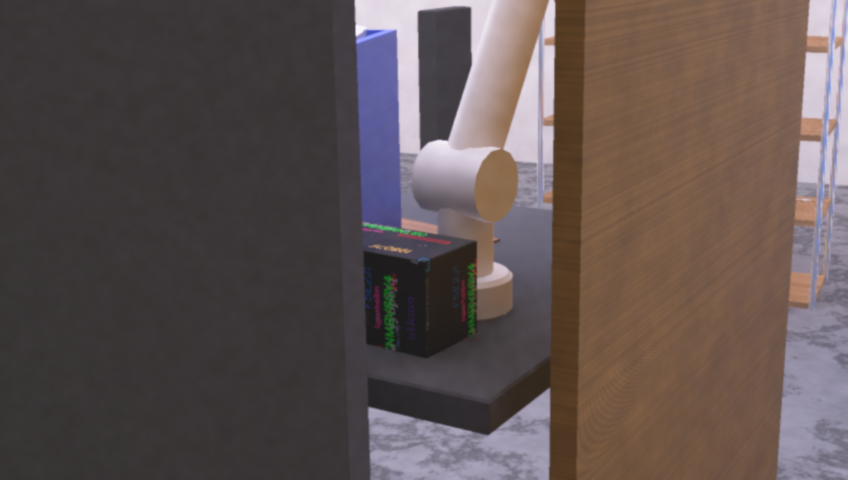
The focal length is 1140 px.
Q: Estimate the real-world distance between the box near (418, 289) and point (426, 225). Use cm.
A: 40 cm
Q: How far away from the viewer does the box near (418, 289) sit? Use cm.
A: 86 cm
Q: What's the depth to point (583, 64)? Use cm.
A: 69 cm
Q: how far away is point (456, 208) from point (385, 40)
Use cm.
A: 25 cm
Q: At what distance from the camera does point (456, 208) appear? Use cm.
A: 94 cm
